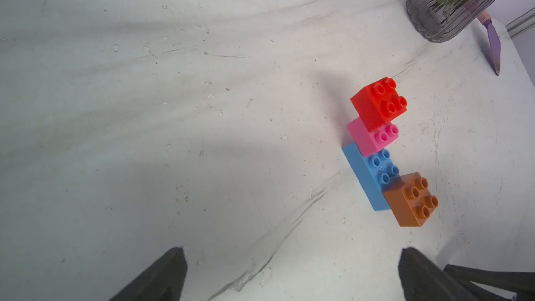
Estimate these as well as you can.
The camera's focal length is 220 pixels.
### Left of the end effector or right of it, where's the square pink brick @ column 369, row 138?
right

### Left of the end effector or right of it, where's the long light-blue studded brick @ column 366, row 174?
right

### Left of the end effector or right of it, where's the square orange-brown brick @ column 410, row 201?
right

### Left of the end effector or right of it, where's the square red brick @ column 376, row 103?
right

### What advance is still needed to bring the fingertips level with the square orange-brown brick @ column 410, row 201? Give it in centimetres.
7.4 centimeters

### by how far is the square pink brick @ column 369, row 138 above or below the gripper axis in the wrist cam image
Give it in centimetres.
0.4 centimeters up

### Tool frame: the square red brick @ column 376, row 103's up/down offset from the tool axis? Give it in centimetres.
3.2 centimeters up

### Along the approach direction, how far must the gripper still advance to reach the long light-blue studded brick @ column 366, row 174? Give it in centimetres.
10.1 centimeters

